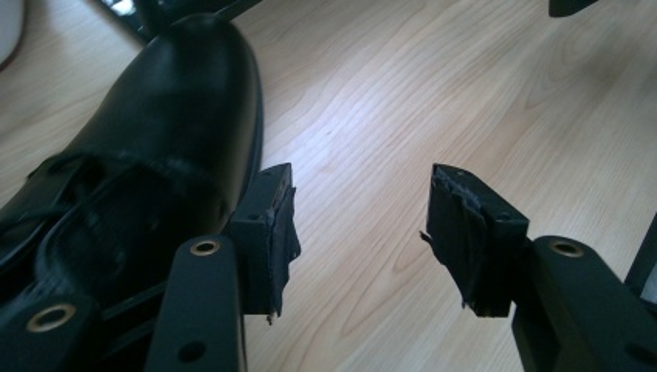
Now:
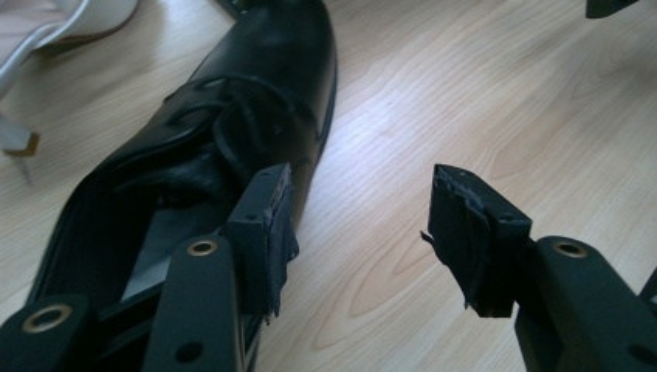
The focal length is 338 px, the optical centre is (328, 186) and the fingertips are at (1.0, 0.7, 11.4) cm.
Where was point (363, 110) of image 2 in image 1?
[299, 144]
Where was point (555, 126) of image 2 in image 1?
[510, 141]
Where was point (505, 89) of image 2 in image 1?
[456, 103]
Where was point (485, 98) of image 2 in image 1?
[435, 116]
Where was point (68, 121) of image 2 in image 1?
out of view
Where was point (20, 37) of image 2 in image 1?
out of view
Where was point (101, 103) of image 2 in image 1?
out of view
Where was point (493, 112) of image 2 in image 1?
[444, 131]
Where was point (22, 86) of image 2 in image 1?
out of view
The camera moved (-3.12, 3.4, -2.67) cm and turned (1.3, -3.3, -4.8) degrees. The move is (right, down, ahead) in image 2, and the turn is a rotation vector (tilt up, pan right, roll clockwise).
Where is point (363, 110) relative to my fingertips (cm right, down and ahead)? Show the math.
Same point in image 1: (299, 144)
Lens distortion: small
Without the rotation = (299, 144) rotated by (-1.3, 3.3, 4.8) degrees = (322, 150)
Disparity in x = 322 - 363 = -41 px
Pixels from centre = 322 - 328 = -6 px
Depth = (focal length × move right - pixels from centre × move ahead) / disparity = (338 × (-3.12) - (-6) × (-2.67)) / (-41) = (-1054.56 - 16.02) / (-41) = -1070.58 / (-41) = 26.1 cm
Right of the camera = (x - centre x) × depth / focal length = (363 - 328) × 26.1 / 338 = 2.7 cm
Down from the camera = (y - centre y) × depth / focal length = (110 - 186) × 26.1 / 338 = -5.9 cm
Offset = (right, down, depth) - fingertips = (2.7, -5.9, 26.1) - (1.0, 0.7, 11.4) = (1.7, -6.6, 14.7) cm
Would the fingertips close on that exact spot? no
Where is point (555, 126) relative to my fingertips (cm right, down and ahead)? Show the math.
Same point in image 1: (510, 141)
Lens distortion: small
Without the rotation = (510, 141) rotated by (-1.3, 3.3, 4.8) degrees = (538, 164)
Disparity in y = 164 - 126 = 38 px
Pixels from centre = 164 - 186 = -22 px
Depth = (focal length × move down - pixels from centre × move ahead) / disparity = (338 × 3.4 - (-22) × (-2.67)) / 38 = (1149.2 - 58.74) / 38 = 1090.46 / 38 = 28.7 cm
Right of the camera ≈ 19.5 cm
Down from the camera ≈ -5.2 cm
Offset = (right, down, depth) - fingertips = (19.5, -5.2, 28.7) - (1.0, 0.7, 11.4) = (18.5, -5.9, 17.3) cm
Would the fingertips close on that exact spot? no
